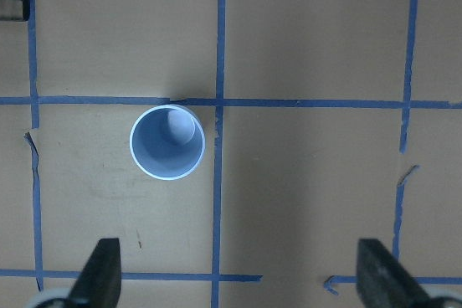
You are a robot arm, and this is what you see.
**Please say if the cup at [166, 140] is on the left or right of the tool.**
left

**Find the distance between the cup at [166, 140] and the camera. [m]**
0.509 metres

